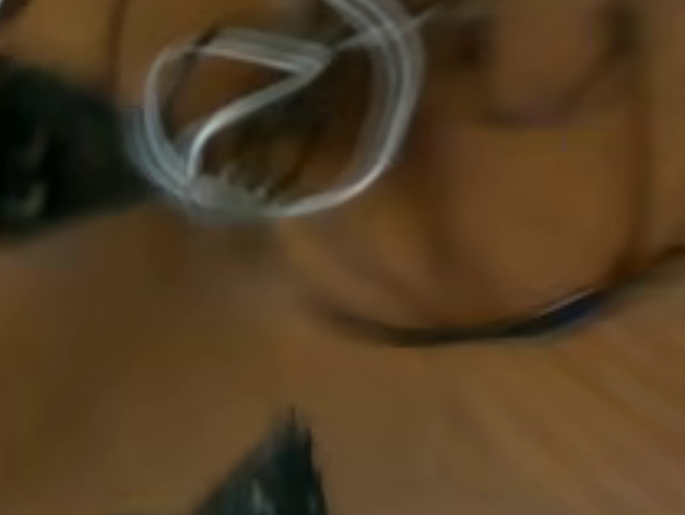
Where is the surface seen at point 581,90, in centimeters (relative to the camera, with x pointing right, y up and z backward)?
(11.5, 8.0, -49.6)

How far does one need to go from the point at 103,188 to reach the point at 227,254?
13.9cm

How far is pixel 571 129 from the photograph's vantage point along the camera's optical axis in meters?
0.49

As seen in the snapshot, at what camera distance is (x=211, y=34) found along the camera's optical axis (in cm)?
66.5

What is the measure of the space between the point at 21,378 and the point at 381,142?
246mm

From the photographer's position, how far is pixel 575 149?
0.49m

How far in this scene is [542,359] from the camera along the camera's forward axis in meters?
0.46

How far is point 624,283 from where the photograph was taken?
44.9 centimetres

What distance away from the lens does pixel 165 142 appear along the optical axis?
0.46 metres

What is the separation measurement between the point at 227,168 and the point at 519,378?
0.23 meters

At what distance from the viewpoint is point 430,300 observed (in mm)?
504

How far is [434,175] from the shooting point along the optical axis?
529 mm

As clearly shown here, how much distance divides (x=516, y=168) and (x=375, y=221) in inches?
3.10

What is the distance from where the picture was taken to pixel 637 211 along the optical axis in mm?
458

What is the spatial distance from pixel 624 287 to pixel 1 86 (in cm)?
26.5

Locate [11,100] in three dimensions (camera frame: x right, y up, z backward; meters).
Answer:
(-0.125, 0.062, -0.434)

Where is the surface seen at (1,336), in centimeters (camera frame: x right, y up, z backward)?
(-19.1, -4.2, -66.4)

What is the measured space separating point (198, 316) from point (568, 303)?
210mm
